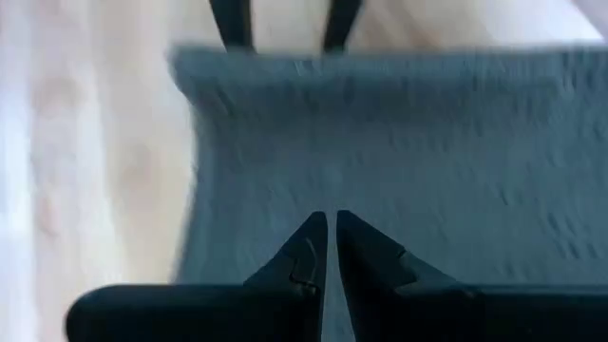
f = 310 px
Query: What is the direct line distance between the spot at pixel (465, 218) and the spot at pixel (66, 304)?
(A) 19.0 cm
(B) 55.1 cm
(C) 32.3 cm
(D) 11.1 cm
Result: A
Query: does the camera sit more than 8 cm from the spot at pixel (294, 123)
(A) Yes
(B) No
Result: A
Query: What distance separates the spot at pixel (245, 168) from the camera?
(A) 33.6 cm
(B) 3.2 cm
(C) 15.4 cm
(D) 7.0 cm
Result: C
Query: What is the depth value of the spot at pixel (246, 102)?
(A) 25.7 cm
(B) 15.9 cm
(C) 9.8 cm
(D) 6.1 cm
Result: B
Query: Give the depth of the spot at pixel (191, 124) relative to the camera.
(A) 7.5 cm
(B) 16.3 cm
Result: B
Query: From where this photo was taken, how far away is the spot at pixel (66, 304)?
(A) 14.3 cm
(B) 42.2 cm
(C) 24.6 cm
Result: A
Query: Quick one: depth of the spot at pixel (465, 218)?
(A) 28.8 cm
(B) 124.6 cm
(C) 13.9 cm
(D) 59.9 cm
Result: C
